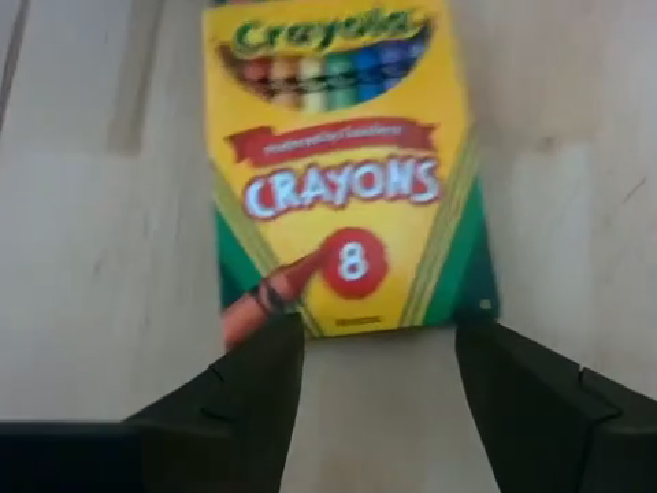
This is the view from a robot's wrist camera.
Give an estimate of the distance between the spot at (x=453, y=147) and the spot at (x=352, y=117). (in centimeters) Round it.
3 cm.
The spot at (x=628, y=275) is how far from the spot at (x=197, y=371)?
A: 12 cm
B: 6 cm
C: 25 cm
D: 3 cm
A
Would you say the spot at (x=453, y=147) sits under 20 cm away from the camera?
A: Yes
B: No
A
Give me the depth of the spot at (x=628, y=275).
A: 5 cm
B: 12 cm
B
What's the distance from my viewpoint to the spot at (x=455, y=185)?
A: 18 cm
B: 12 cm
B
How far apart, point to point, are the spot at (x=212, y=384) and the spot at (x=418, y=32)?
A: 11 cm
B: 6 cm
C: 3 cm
A
